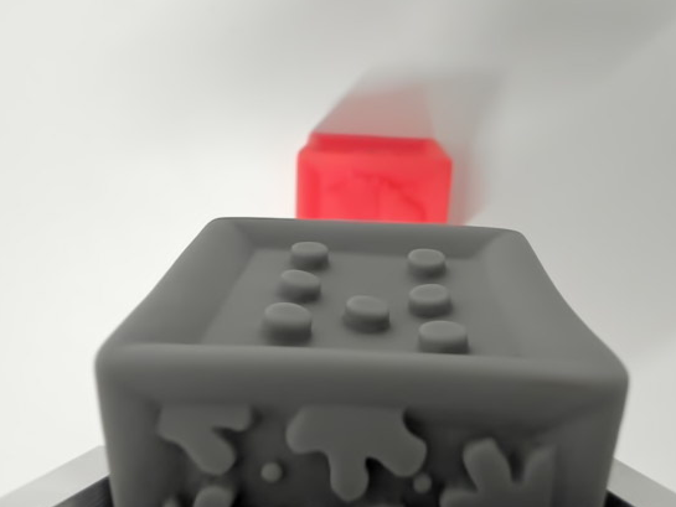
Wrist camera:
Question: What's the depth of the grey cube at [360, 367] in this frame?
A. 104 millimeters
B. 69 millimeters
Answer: B

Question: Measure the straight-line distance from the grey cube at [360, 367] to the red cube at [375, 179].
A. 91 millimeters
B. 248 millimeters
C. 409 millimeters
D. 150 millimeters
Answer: D

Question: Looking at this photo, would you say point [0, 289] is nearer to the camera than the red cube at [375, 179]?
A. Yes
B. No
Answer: B

